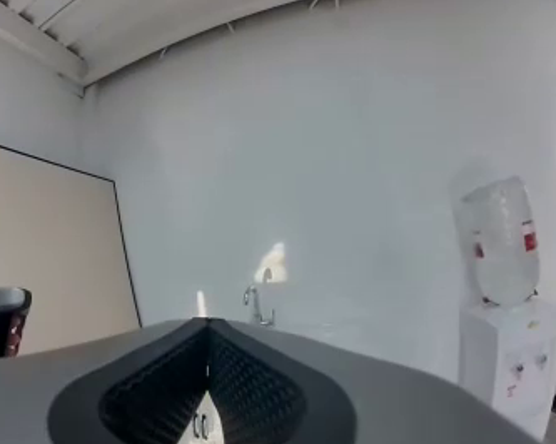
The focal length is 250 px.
Which is the closer of the two, the spot at [35, 162] or the spot at [409, 17]? Reply in plain English. The spot at [35, 162], by the look of it.
Can you tell how far the spot at [319, 307] is from the camera, in m? Reply in plain English. It's 1.30 meters away.
Estimate the real-world distance between the spot at [313, 156] and the faucet at [259, 306]. In m, please. Reply in plain English. Estimated: 0.86 meters.
Work out how far the faucet at [259, 306] is from the camera's viewpoint. In m, please. Reply in plain English. That's 1.34 meters.
How far is the spot at [172, 286] from where the picture was taken, in m? Reply in plain English. Roughly 1.44 meters from the viewpoint.
